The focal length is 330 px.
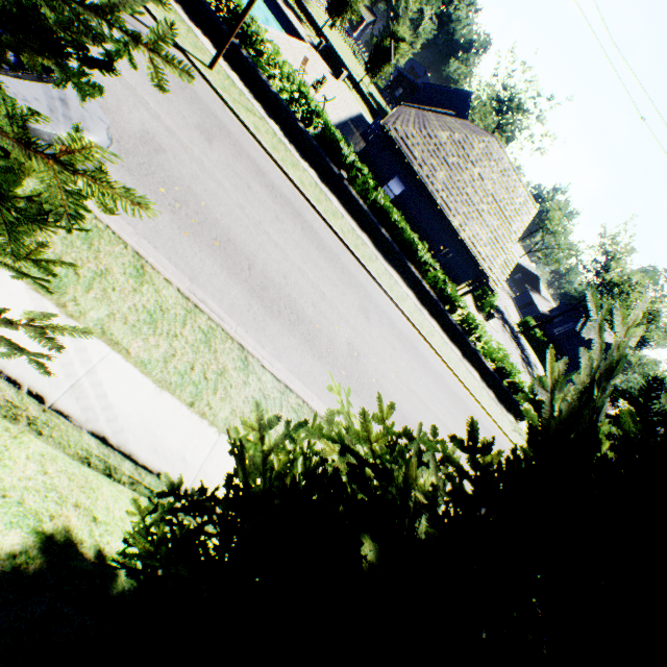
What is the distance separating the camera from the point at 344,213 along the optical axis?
16.6 m

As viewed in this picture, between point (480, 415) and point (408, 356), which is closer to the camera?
point (408, 356)

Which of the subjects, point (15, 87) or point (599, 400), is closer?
point (599, 400)

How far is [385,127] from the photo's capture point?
17406 mm

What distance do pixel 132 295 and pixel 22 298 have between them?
1513 millimetres

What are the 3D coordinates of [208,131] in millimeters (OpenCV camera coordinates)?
(-4020, -6510, 10766)

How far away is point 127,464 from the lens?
4.70 meters

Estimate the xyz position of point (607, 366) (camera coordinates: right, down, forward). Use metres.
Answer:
(1.05, 0.13, 1.28)

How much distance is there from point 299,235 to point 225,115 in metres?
5.19

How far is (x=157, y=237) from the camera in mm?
7180

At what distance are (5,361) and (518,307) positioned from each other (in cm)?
8120

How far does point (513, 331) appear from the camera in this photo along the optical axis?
1834 inches

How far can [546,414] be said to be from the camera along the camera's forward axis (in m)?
1.55

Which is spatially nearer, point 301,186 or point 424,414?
point 424,414

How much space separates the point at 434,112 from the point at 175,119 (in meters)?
43.0

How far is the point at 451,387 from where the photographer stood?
659 inches

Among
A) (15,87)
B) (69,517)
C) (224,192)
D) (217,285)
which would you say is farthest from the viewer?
(224,192)

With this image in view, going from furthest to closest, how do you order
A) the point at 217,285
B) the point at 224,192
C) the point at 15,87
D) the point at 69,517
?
the point at 224,192 → the point at 217,285 → the point at 15,87 → the point at 69,517

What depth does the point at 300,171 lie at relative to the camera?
48.7 ft

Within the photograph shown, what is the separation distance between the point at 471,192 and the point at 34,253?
2219cm

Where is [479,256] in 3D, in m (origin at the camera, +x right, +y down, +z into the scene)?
(9.00, -4.71, 20.50)

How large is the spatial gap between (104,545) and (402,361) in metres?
11.5

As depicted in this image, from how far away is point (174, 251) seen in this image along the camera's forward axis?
289 inches
